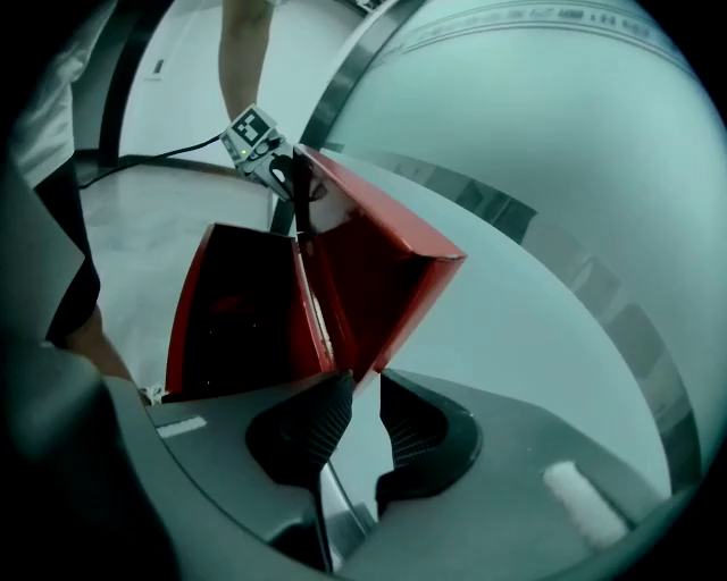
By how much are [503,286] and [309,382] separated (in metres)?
0.188

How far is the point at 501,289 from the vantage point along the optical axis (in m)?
0.148

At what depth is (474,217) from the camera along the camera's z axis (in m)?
0.175

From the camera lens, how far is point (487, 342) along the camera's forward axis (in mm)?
151

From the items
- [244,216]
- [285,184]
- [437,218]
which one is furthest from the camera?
[244,216]

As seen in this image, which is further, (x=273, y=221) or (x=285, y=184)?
(x=273, y=221)

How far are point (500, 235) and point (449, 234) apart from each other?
62 millimetres

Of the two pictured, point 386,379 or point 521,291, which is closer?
point 386,379

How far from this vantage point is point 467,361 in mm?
164

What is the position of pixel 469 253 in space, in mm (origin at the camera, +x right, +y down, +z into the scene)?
(120, -39, 177)

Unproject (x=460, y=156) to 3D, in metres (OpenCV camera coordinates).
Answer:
(0.135, -0.185, 0.188)

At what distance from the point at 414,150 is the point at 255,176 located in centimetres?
29.4

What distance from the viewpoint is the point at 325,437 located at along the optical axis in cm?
7.5

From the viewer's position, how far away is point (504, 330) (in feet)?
0.460

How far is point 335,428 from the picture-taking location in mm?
84

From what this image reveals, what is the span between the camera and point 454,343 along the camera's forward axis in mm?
179
